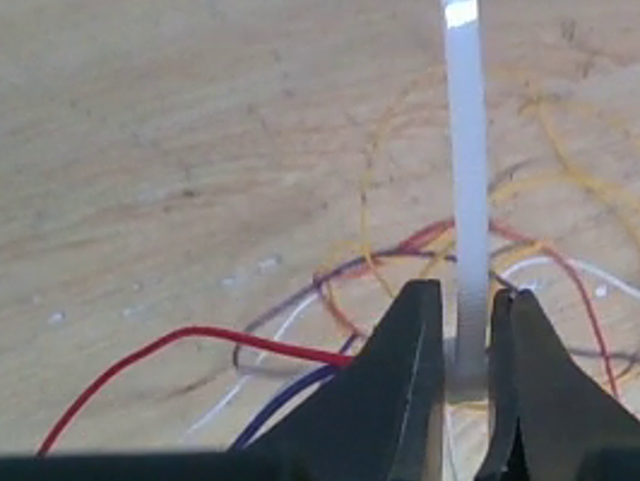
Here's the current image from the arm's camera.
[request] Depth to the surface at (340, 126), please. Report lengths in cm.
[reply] 39.9 centimetres.
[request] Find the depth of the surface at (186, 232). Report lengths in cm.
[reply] 37.9 centimetres.
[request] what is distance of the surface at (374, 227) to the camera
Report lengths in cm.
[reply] 38.9 centimetres.
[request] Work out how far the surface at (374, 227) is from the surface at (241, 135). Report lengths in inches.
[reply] 2.6 inches.
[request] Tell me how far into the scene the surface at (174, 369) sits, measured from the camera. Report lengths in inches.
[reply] 14.3 inches.
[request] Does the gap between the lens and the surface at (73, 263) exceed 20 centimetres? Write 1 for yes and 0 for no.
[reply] 1
